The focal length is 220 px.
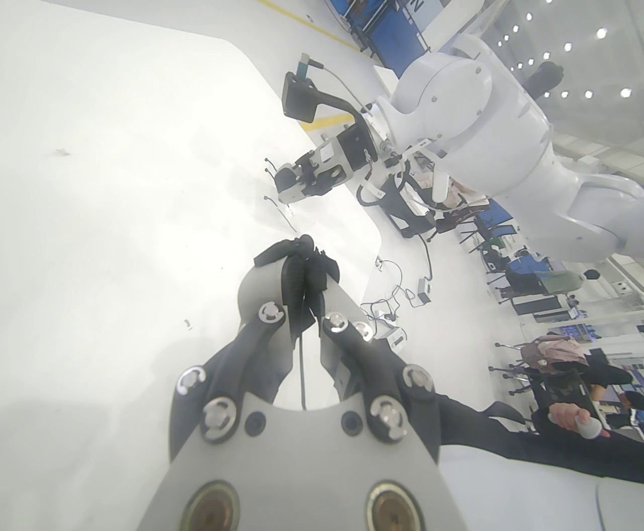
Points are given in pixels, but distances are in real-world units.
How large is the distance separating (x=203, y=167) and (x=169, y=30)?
280 mm

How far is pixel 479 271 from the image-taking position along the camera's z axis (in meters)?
4.146

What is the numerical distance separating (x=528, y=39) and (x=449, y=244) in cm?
421.4

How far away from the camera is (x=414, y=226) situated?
2.436 meters

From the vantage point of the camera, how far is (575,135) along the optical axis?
400.3 cm

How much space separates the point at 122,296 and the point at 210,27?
92.79 inches

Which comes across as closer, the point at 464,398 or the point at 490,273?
the point at 464,398

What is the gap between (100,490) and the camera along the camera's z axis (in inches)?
6.41

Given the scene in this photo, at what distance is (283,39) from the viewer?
2.486m

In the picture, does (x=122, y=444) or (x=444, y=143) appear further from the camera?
(x=444, y=143)

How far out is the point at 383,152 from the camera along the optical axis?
0.981 ft

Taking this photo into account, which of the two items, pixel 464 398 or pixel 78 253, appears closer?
pixel 78 253

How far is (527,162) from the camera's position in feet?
0.891

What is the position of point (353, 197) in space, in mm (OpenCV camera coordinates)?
(122, -183, 621)

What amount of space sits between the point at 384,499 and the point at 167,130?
1.374 feet

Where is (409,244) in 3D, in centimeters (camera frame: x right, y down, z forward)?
(120.1, -22.9, 268.6)

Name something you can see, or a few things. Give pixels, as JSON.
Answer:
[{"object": "black zip tie", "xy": [302, 362]}]

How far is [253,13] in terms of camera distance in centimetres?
224.2
